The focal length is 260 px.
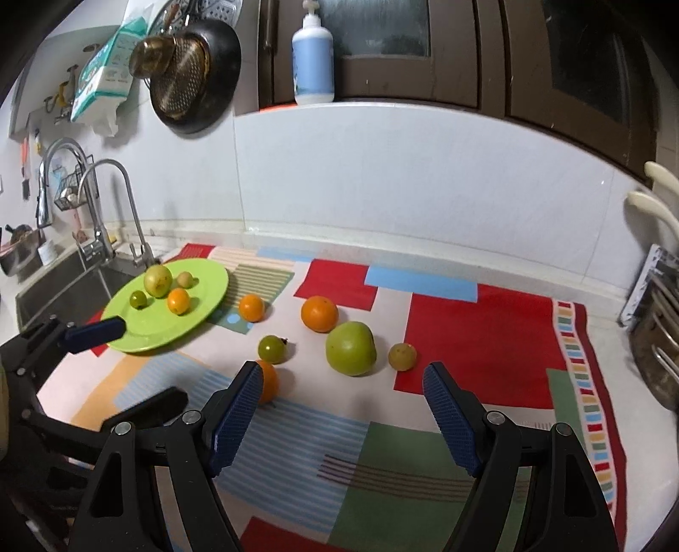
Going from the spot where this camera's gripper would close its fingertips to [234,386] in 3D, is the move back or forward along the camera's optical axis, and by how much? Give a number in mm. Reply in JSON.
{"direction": "back", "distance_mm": 37}

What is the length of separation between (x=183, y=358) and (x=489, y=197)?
16.77 inches

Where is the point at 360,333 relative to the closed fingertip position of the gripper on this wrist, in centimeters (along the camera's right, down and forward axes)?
(1.4, -0.1, 9.5)

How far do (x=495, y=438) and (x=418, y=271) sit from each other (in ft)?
1.041

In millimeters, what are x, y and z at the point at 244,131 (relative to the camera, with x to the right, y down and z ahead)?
(-156, -253, 336)

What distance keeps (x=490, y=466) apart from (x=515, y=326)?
28.9cm

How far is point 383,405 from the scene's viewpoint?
0.213 metres

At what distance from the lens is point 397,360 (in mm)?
235

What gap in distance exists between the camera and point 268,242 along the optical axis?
422 mm

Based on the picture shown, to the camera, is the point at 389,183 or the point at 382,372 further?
the point at 389,183

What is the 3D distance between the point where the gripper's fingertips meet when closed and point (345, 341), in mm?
94

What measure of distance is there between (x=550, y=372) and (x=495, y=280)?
0.159m

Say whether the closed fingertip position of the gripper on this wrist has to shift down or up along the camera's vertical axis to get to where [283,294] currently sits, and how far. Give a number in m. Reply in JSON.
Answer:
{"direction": "up", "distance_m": 0.034}

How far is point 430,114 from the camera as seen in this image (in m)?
0.257

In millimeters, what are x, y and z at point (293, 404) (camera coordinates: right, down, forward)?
(-43, 98, 213)

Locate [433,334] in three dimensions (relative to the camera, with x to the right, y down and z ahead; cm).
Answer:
(10.3, 4.8, 28.2)

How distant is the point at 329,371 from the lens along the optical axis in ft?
0.804

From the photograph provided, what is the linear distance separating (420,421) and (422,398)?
24mm

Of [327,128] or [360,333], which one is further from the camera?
[327,128]

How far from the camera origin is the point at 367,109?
0.908ft

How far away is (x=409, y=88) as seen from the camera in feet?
0.963

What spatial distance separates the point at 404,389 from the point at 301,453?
10.9cm

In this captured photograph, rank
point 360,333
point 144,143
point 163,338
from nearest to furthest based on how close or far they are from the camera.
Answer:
1. point 360,333
2. point 163,338
3. point 144,143

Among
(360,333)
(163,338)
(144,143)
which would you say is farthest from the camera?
(144,143)

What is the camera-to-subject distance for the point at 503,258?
0.327m

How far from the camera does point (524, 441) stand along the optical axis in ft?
0.197

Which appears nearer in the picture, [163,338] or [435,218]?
[163,338]
